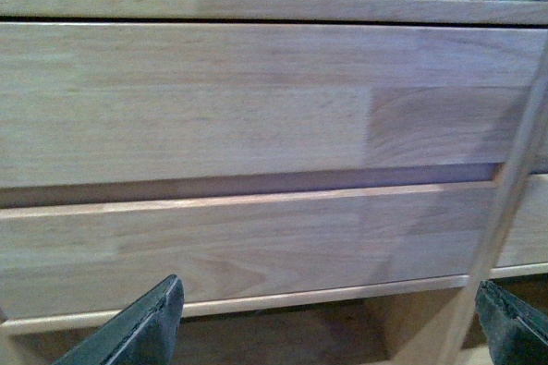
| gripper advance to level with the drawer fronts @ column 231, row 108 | 243 mm |
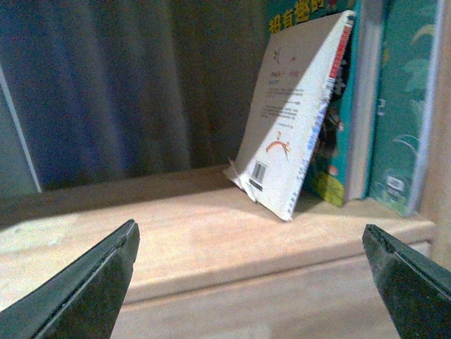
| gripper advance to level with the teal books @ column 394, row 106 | 188 mm |
